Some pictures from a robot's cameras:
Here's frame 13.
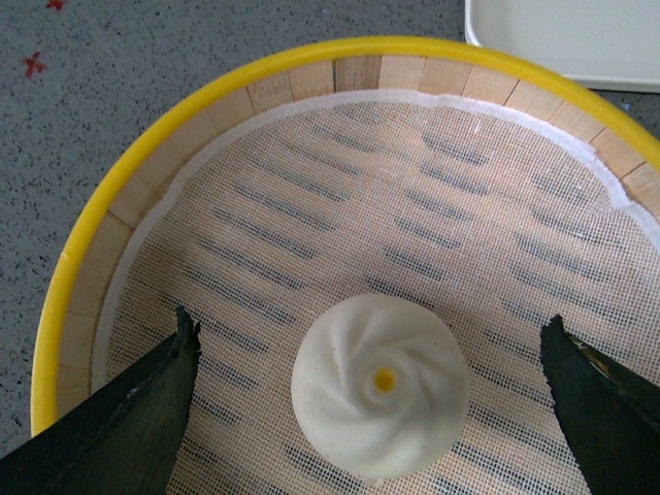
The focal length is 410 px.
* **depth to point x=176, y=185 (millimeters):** 157
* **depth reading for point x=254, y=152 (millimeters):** 169
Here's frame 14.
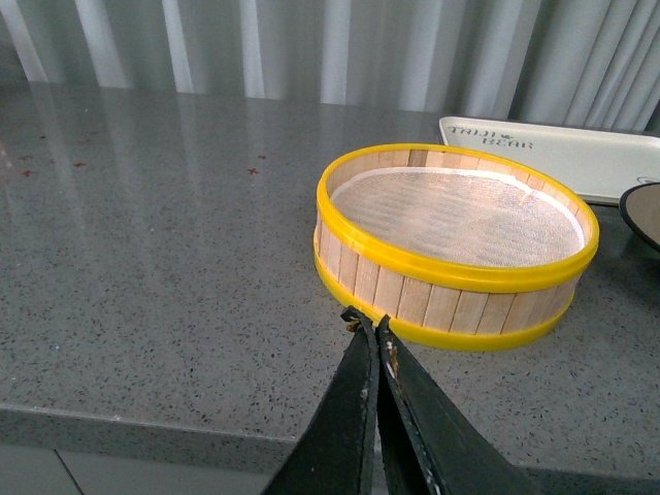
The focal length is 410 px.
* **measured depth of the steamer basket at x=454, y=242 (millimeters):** 337
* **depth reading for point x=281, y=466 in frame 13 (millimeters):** 138
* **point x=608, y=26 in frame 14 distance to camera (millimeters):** 638
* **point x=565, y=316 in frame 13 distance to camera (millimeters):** 153
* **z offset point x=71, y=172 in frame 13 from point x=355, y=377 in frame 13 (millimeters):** 90
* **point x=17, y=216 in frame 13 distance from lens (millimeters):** 200
